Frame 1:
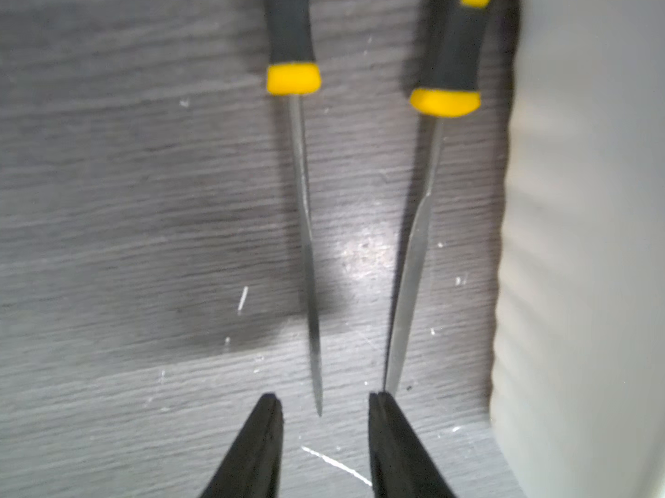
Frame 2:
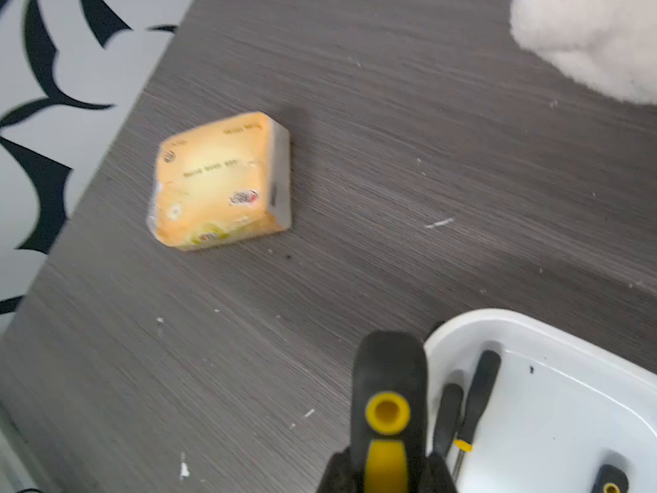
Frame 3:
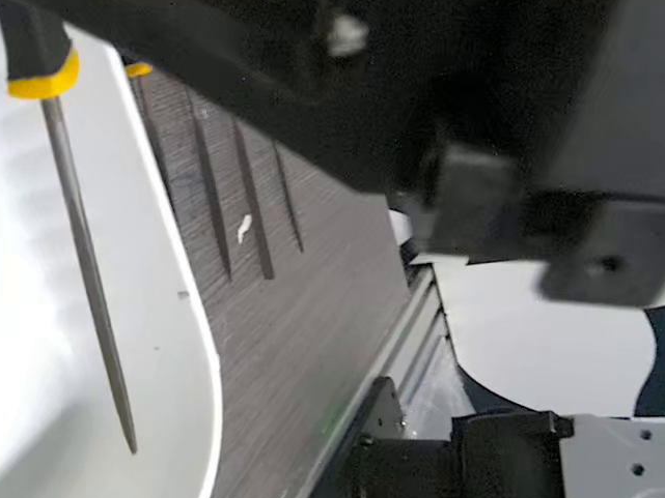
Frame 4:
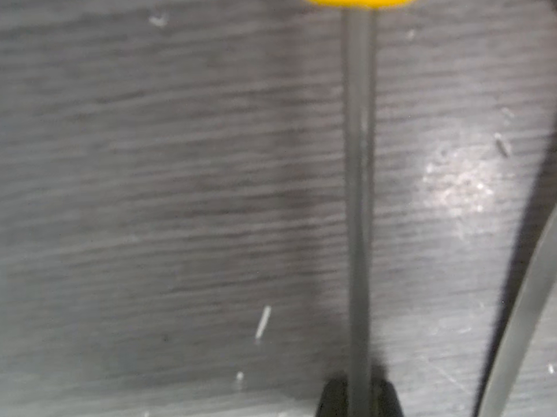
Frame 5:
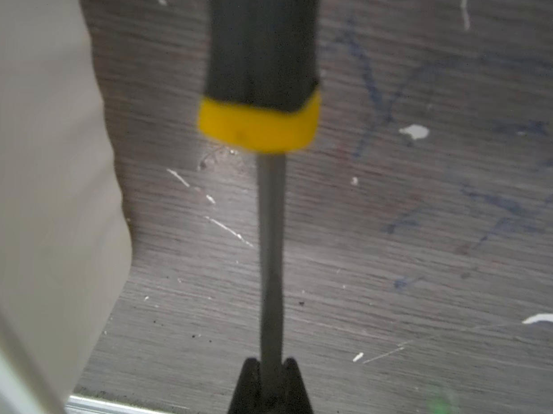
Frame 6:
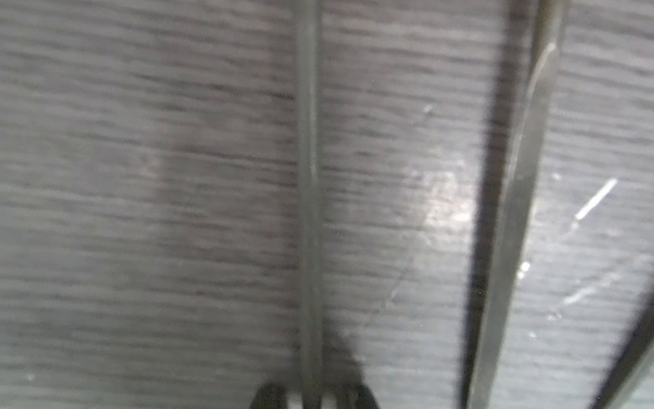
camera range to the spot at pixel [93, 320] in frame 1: 3.7 in.
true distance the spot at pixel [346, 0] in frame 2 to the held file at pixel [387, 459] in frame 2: 17.8 in.
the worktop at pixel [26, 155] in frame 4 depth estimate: 2.7 in.
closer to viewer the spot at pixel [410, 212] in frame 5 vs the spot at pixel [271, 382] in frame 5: The spot at pixel [271, 382] in frame 5.
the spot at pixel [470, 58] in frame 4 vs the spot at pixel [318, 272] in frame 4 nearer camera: The spot at pixel [470, 58] in frame 4.
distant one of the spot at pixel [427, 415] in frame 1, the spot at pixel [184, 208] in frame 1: The spot at pixel [427, 415] in frame 1.
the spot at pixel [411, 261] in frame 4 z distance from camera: 3.0 in.
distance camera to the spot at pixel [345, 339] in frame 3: 23.0 in.
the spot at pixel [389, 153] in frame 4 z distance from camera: 2.5 in.
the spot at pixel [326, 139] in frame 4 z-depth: 2.5 in.
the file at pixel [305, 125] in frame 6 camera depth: 2.6 in.
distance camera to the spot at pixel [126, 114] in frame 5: 3.8 in.
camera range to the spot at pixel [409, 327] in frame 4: 3.3 in.
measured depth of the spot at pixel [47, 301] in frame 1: 3.5 in.
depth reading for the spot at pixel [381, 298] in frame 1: 4.4 in.
